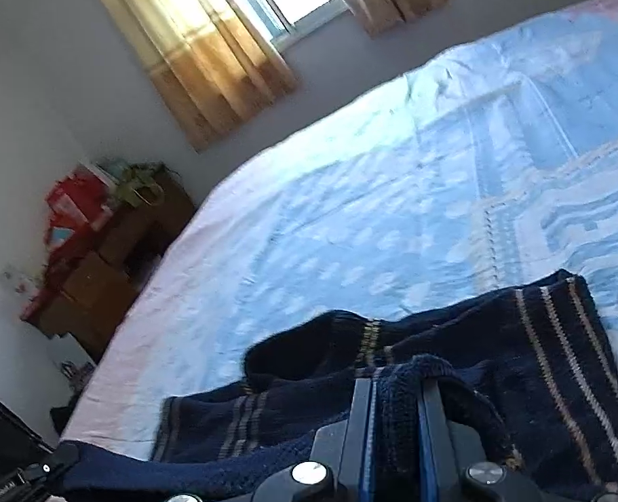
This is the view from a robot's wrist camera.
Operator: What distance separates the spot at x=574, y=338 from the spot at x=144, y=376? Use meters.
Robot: Roughly 0.660 m.
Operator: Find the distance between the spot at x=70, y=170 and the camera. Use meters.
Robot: Roughly 2.486 m.
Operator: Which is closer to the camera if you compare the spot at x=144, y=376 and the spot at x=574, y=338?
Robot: The spot at x=574, y=338.
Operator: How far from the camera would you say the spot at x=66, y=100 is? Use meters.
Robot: Roughly 2.422 m.
